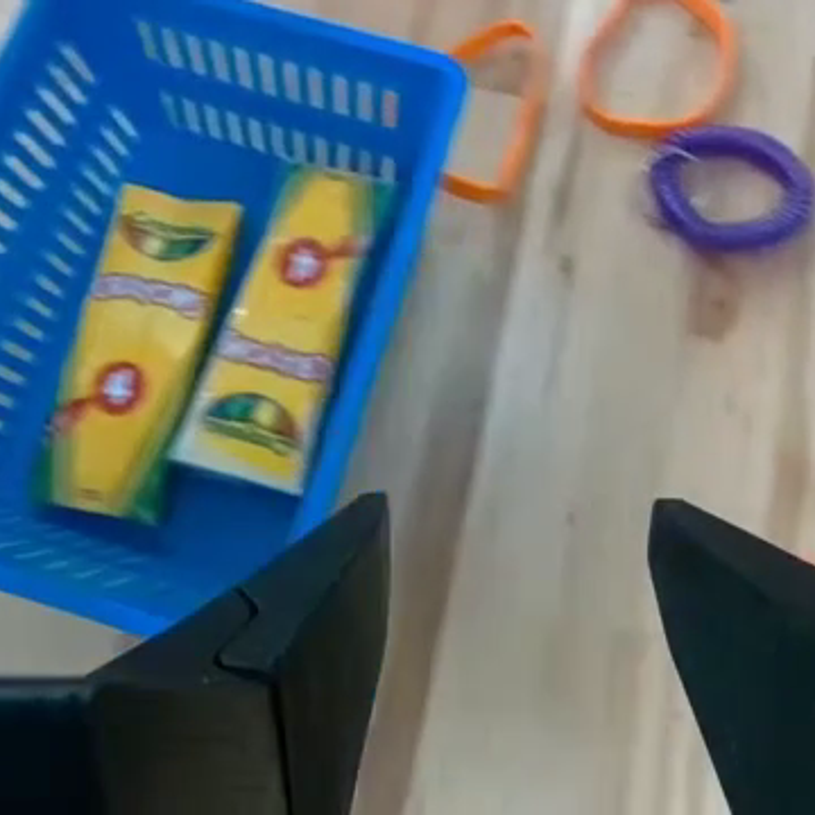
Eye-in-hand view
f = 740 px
On which side of the purple coil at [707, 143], left or right as the camera sees it, should a brace go so it doesn't tip when the gripper pushes it sideways?
Answer:
right
To line the purple coil up vertically with the yellow pack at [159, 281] in the picture, must the purple coil slide to the right?
Answer:
no
Reading the image line by line, starting at the top like a page of text, which of the yellow pack or the purple coil comes earlier?
Answer:
the purple coil
When listing objects in order starting from the image's right edge, does the yellow pack come before or after the gripper?
Answer:
after
